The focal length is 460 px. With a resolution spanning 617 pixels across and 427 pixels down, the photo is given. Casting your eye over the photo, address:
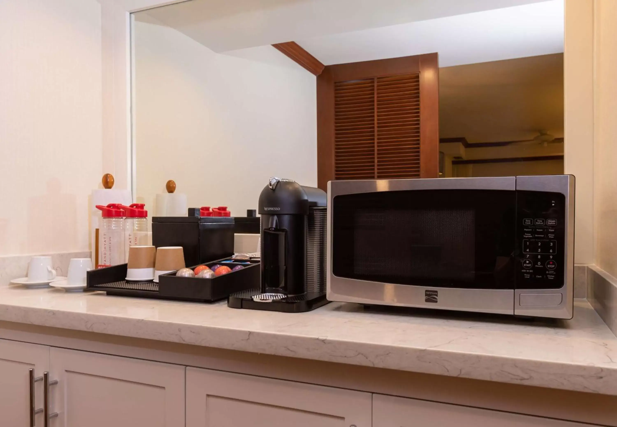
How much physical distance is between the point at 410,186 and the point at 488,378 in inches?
15.6

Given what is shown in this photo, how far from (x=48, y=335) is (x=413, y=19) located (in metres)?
1.28

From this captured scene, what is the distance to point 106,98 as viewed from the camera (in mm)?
1712

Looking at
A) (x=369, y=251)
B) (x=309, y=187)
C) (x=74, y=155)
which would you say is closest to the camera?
(x=369, y=251)

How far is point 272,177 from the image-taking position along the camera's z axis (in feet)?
3.98

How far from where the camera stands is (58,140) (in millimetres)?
1523

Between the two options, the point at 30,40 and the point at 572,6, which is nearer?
the point at 572,6

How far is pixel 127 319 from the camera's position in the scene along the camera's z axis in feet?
2.96

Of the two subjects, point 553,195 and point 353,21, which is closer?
point 553,195

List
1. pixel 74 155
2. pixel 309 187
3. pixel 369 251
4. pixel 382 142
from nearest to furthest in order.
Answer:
pixel 369 251, pixel 309 187, pixel 382 142, pixel 74 155

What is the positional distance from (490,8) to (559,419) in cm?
104

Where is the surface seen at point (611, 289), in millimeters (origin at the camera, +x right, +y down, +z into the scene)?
(526, 133, 792)

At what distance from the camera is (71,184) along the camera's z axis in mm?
1571

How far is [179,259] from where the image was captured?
1213mm

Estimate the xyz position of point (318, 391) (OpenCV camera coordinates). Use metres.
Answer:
(0.02, 0.30, 0.78)

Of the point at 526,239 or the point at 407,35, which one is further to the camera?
the point at 407,35

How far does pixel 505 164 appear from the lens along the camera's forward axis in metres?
1.16

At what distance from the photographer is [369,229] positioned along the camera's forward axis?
3.14ft

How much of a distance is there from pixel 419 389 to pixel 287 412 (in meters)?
0.24

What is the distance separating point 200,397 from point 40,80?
3.87 ft

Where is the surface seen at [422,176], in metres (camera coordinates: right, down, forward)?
(0.32, -0.10, 1.29)

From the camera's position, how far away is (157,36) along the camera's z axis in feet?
5.62

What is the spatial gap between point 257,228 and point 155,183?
459 millimetres
